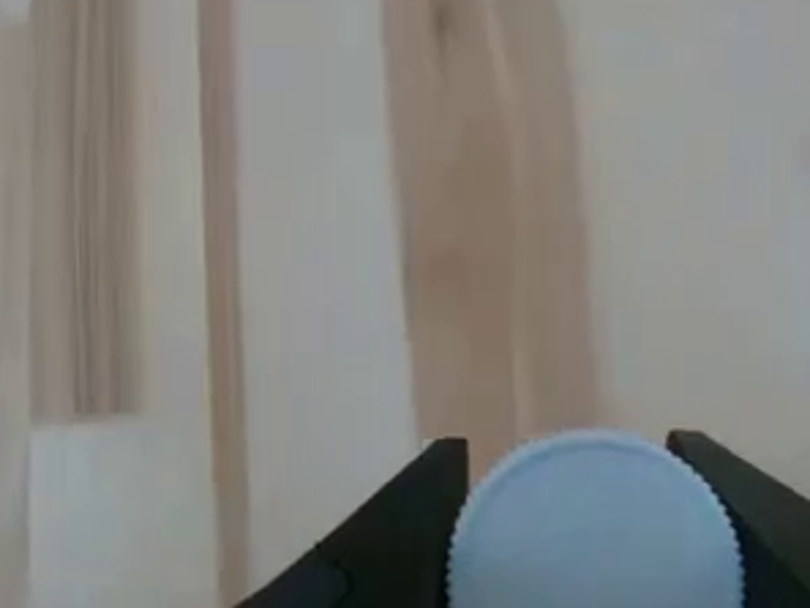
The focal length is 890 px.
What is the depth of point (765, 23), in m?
0.17
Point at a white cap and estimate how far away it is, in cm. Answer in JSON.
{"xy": [595, 576], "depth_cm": 8.1}
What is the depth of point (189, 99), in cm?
19.9
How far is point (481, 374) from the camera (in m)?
0.17
